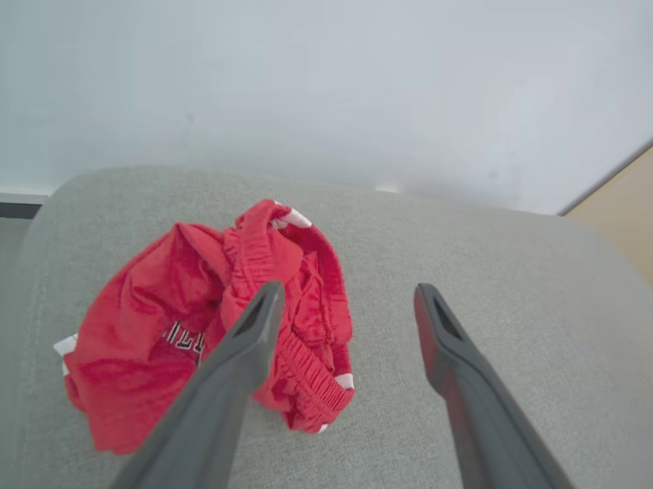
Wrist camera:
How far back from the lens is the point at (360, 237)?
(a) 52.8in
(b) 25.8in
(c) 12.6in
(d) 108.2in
c
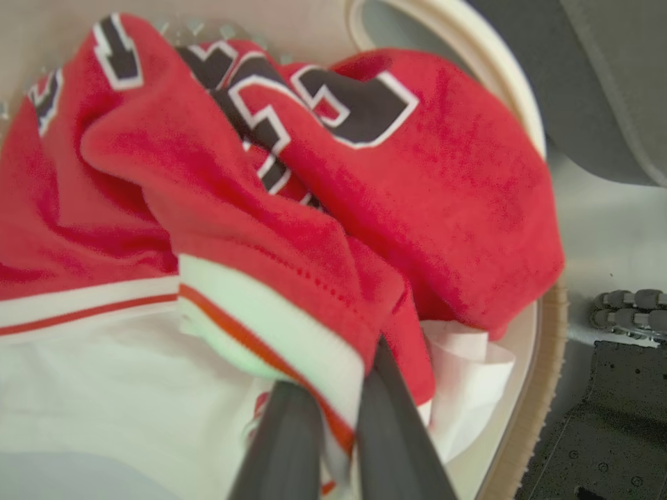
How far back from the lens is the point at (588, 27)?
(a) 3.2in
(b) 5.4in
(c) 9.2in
c
